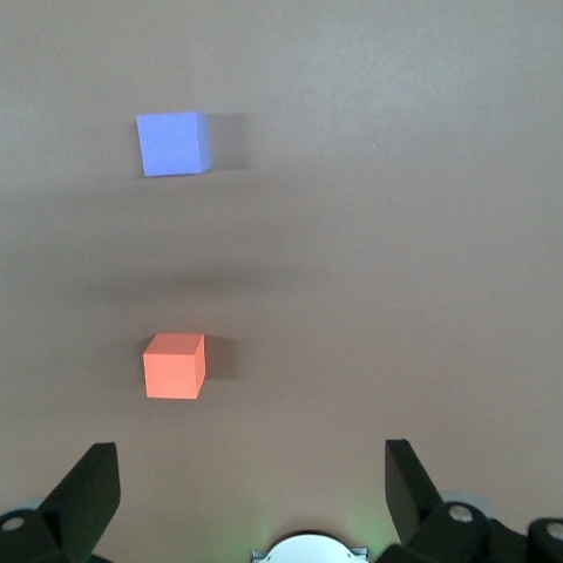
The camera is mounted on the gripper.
Q1. does the gripper need to shift right to line up with the blue block
A1. no

Q2. By how much should the gripper move forward to bring its tips level with the blue block? Report lengths in millimetres. Just the number.
A2. 308

